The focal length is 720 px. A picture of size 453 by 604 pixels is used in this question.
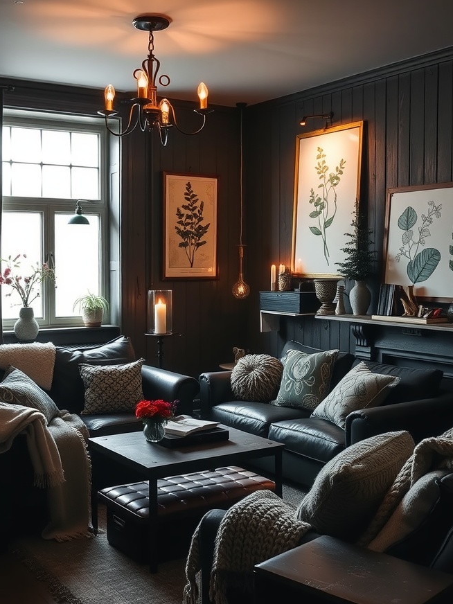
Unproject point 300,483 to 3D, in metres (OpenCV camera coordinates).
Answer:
(0.45, 1.12, 4.39)

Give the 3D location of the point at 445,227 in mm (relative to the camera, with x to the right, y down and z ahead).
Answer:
(1386, -472, 4549)

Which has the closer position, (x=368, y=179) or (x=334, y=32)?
(x=334, y=32)

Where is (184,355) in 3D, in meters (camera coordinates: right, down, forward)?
(-0.36, 0.46, 6.13)

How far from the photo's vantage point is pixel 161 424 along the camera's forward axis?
3749 mm

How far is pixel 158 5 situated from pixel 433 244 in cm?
222

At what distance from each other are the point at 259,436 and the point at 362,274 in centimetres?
145

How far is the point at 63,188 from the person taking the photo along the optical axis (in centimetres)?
580

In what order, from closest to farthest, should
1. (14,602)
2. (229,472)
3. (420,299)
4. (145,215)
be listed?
(14,602), (229,472), (420,299), (145,215)

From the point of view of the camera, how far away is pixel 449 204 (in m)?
4.51

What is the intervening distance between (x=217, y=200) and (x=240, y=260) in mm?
552

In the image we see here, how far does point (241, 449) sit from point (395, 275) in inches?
73.8

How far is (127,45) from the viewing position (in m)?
4.44

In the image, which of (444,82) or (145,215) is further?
(145,215)

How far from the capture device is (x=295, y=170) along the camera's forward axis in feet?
18.9

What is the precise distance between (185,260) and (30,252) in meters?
1.27

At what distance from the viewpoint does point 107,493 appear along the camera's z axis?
3622 mm

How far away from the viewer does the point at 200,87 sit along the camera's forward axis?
12.0ft

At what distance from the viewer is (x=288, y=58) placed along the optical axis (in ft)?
15.5

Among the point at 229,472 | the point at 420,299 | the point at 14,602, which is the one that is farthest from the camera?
the point at 420,299

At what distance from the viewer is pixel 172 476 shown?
3488mm

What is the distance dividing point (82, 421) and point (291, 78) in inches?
112

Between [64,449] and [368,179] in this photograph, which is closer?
[64,449]
